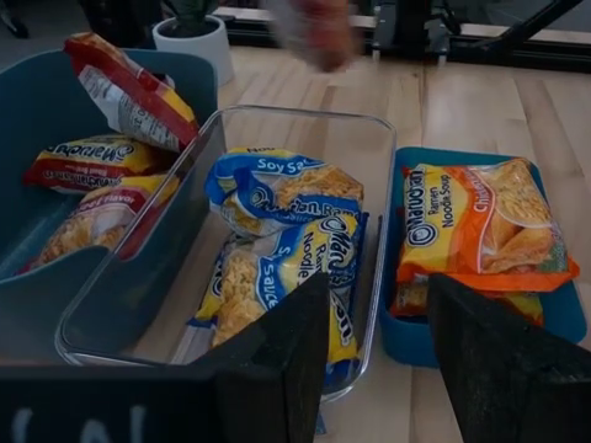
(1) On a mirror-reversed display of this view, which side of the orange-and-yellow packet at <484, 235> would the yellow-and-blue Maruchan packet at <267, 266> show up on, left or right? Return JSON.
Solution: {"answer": "right"}
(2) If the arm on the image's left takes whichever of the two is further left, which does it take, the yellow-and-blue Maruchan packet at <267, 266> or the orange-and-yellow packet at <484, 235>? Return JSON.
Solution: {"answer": "the yellow-and-blue Maruchan packet"}
